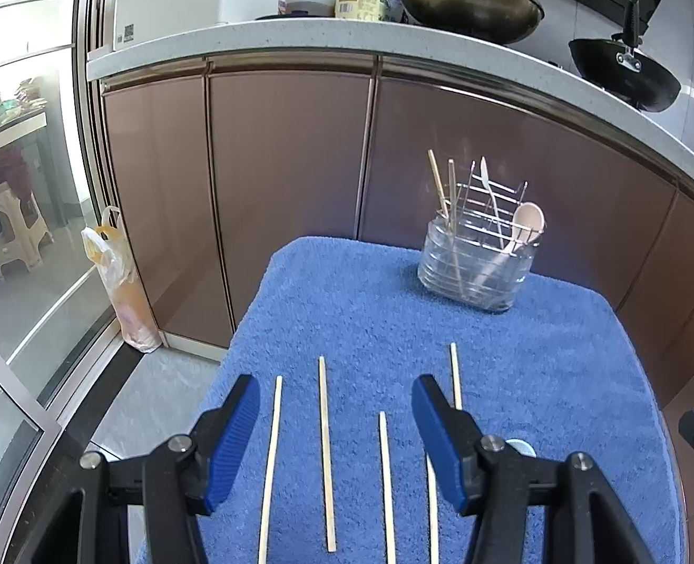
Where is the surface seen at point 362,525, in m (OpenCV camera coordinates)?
(0.014, 0.185, 0.195)

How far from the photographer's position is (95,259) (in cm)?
64.0

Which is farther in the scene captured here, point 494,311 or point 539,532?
point 494,311

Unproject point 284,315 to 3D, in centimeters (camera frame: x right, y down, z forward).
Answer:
(-7.3, 3.9, 36.9)

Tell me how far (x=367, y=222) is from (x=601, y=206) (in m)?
0.40

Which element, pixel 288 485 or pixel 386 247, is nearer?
pixel 288 485

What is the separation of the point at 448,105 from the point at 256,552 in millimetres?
519

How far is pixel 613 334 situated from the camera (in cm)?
38.7

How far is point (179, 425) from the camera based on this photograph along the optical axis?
2.206ft

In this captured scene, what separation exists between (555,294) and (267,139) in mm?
516

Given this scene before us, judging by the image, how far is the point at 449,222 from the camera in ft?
1.20

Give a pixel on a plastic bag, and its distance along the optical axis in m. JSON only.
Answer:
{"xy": [117, 282], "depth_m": 0.666}

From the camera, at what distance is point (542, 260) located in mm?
478

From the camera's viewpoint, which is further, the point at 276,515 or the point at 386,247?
the point at 386,247

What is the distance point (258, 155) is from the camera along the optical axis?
0.46 metres

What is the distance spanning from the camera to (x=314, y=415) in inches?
10.71

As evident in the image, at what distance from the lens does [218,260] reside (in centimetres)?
60.1

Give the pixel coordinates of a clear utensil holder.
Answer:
(478,269)

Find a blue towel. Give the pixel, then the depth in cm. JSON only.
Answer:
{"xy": [373, 319], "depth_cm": 37.8}

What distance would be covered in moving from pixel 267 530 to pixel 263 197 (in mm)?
465
